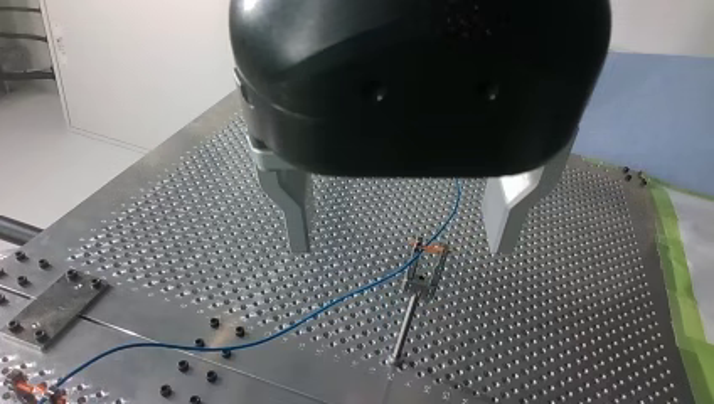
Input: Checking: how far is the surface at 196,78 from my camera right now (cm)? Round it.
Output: About 172 cm.
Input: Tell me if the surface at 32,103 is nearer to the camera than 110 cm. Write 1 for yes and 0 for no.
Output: 0
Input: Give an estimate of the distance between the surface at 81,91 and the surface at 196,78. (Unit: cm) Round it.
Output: About 51 cm.
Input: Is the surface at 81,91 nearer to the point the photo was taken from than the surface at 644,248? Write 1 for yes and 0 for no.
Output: 0
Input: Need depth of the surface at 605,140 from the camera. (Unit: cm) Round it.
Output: About 116 cm.
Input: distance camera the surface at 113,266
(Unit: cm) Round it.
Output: About 60 cm.
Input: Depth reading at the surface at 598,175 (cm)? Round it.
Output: About 97 cm.
